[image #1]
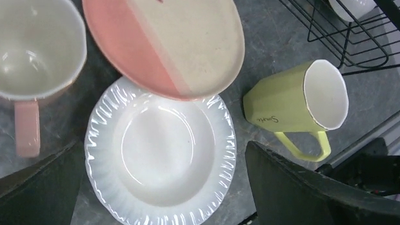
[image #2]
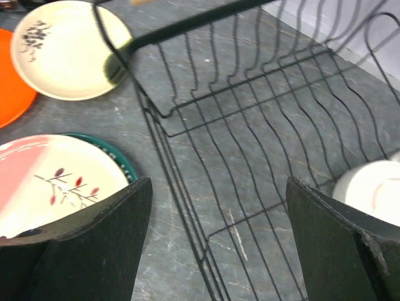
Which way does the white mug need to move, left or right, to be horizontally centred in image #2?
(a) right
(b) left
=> b
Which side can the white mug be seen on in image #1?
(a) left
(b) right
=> a
